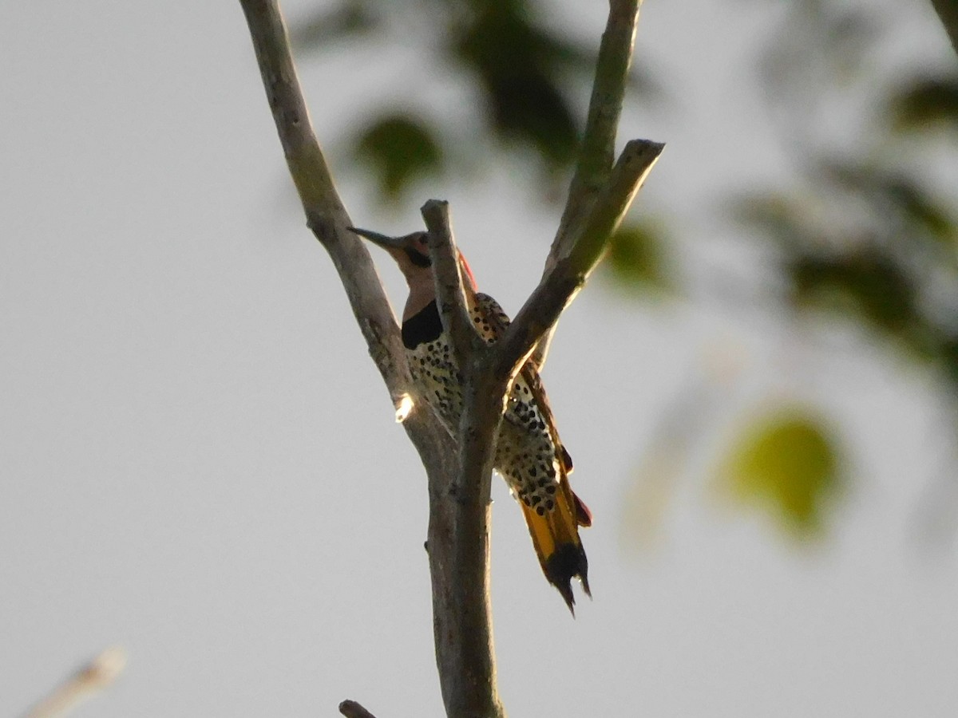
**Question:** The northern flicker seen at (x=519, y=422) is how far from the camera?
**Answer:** 127.3 centimeters

